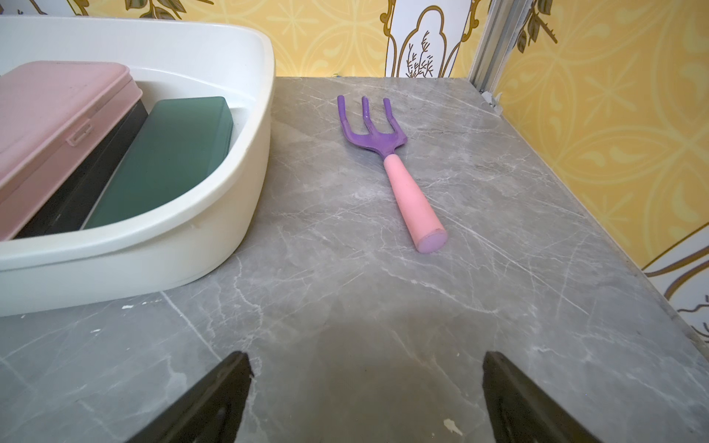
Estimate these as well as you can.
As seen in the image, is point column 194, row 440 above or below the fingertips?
Below.

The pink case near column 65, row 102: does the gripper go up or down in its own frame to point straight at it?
Up.

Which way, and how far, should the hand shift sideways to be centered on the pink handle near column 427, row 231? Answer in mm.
50 mm right.

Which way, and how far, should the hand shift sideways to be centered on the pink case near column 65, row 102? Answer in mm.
235 mm left.

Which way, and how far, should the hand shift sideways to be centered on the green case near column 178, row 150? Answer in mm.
160 mm left.

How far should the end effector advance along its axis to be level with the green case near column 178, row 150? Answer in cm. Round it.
16 cm.

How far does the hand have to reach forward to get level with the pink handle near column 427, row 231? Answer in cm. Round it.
11 cm.

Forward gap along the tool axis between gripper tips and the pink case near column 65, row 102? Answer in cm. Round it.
15 cm.

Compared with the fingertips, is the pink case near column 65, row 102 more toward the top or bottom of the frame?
Top.

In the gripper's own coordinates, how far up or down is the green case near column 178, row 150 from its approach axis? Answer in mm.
44 mm up.

